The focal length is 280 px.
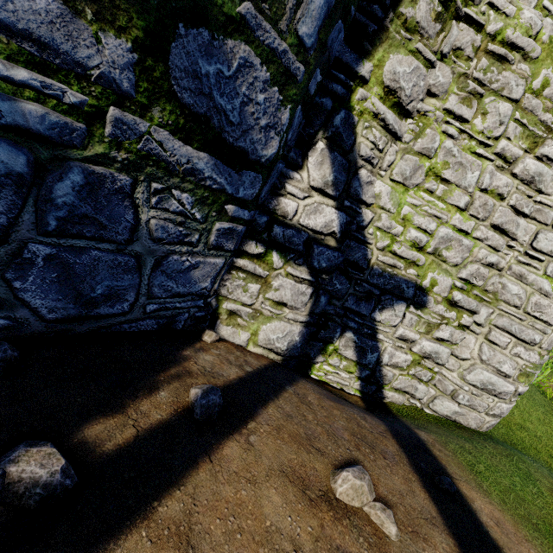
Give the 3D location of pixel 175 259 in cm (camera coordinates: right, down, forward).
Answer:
(-103, -17, 284)

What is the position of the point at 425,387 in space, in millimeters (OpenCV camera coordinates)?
(2561, 1907, 4750)

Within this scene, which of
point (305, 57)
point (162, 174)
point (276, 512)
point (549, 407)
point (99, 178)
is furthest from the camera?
point (549, 407)

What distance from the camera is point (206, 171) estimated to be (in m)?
2.52

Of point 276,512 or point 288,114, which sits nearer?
point 276,512

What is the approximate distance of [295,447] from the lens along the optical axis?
2.37 metres

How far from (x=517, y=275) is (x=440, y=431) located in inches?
104

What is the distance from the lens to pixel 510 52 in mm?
3693

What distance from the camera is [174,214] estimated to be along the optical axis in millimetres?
2537

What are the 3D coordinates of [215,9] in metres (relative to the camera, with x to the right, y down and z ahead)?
(-0.41, -1.80, 1.87)

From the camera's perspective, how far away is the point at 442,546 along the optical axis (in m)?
2.11

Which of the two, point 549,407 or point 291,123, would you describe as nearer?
point 291,123

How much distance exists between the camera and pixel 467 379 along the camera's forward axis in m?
4.50

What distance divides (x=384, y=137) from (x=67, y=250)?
12.5 ft

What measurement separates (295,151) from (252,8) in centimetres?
152

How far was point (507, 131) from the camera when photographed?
3.92 m

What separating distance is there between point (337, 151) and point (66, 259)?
3.19 metres

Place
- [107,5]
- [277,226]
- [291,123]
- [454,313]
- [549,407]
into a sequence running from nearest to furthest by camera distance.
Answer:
[107,5], [291,123], [277,226], [454,313], [549,407]

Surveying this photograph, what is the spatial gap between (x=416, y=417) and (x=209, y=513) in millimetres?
4062

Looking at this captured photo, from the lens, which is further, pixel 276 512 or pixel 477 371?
pixel 477 371

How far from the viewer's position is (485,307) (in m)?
4.43

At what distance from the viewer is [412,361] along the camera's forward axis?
15.1 ft

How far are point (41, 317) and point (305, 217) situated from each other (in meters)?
2.93
